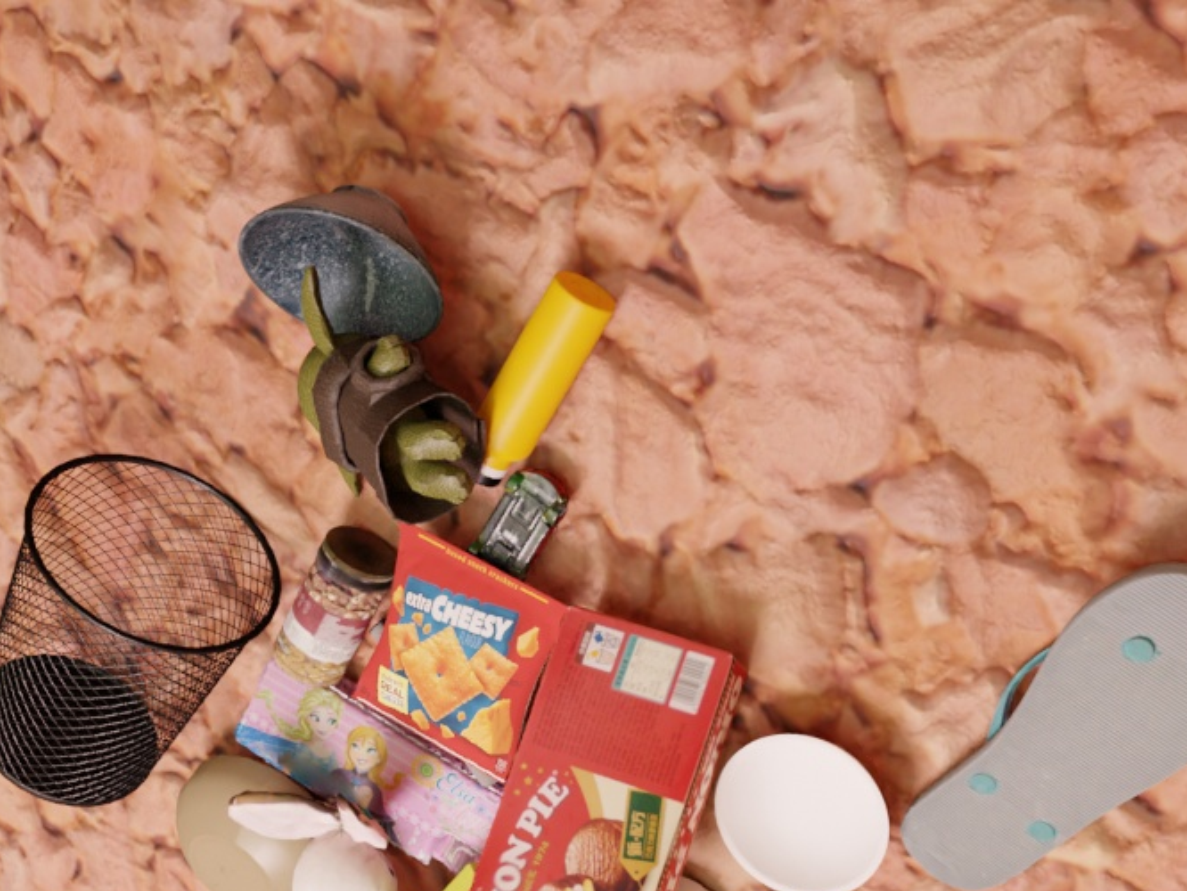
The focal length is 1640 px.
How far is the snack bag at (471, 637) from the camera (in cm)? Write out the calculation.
Endpoints: (488, 562), (422, 739)
True size: about 12.7 cm
Apparent size = sqrt((488 - 422)^2 + (739 - 562)^2) = 189 px
Depth = focal length * true size / apparent size = 1640 * 12.7 / 189 = 110.2 cm
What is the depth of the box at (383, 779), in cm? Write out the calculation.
Endpoints: (250, 700), (485, 841)
True size: about 19.7 cm
Apparent size = sqrt((485 - 250)^2 + (841 - 700)^2) = 274 px
Depth = focal length * true size / apparent size = 1640 * 19.7 / 274 = 117.9 cm
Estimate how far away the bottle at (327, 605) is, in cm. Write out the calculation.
Endpoints: (373, 531), (304, 680)
True size: about 11.5 cm
Apparent size = sqrt((373 - 304)^2 + (680 - 531)^2) = 164 px
Depth = focal length * true size / apparent size = 1640 * 11.5 / 164 = 115.0 cm
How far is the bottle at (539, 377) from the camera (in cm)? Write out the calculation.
Endpoints: (594, 282), (480, 480)
True size: about 14.3 cm
Apparent size = sqrt((594 - 480)^2 + (480 - 282)^2) = 228 px
Depth = focal length * true size / apparent size = 1640 * 14.3 / 228 = 102.9 cm
